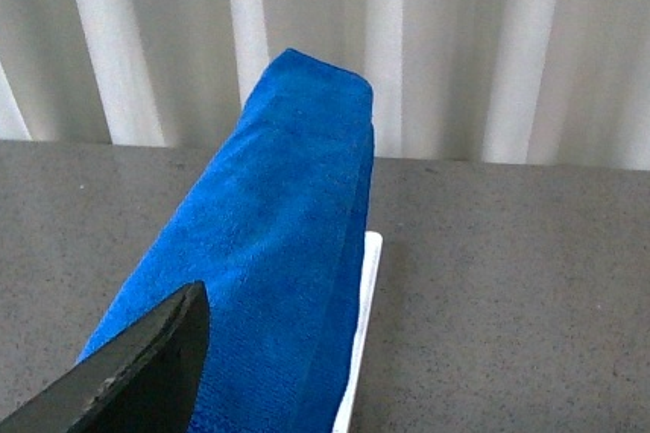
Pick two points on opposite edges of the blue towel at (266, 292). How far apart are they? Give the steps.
Real size: about 12.3 cm
Edge pixels: (141, 262), (358, 314)
Apparent size = sqrt((358 - 141)^2 + (314 - 262)^2) = 223 px
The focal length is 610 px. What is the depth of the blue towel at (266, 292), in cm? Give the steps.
Depth = focal length * real size / apparent size = 610 * 12.3 / 223 = 33.6 cm
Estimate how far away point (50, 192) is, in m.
0.628
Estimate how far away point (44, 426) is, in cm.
6.7
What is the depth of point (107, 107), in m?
0.693
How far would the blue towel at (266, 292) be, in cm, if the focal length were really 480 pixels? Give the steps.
Depth = focal length * real size / apparent size = 480 * 12.3 / 223 = 26.5 cm
